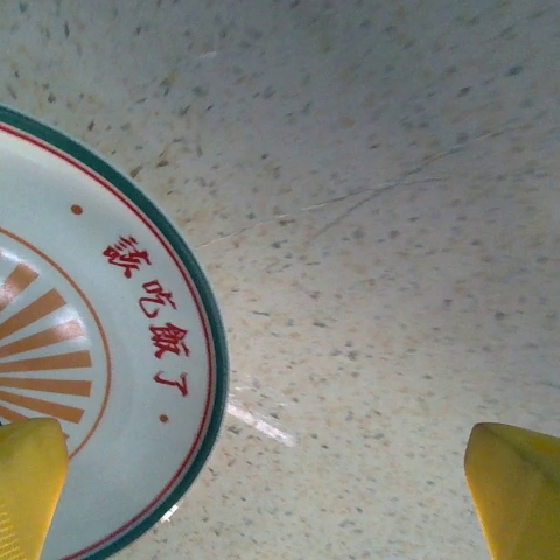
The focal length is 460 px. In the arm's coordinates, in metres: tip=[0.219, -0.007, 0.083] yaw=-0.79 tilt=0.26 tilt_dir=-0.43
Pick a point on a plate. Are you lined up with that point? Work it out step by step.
Plate: pixel (46, 294)
Going straight down, the gripper lands at: (220, 314)
Error right in the image ≈ -0.054 m
Error up in the image ≈ 0.009 m
Image right, in the arm's axes = (cos(yaw), sin(yaw)) = (cos(-0.79), sin(-0.79)) = (0.704, -0.710)
Image up, in the arm's axes = (-sin(yaw), cos(yaw)) = (0.710, 0.704)
Move = error right × image right + error up × image up = -0.054 × (0.704, -0.710) + 0.009 × (0.710, 0.704) = (-0.032, 0.045) m
Target = tip + move = (0.219, -0.007) + (-0.032, 0.045) = (0.187, 0.038) m
Length of the move = √((-0.032)² + 0.045²) = 0.055 m
Lined up (within 0.02 m)? 0.055 ≥ 0.02, so no
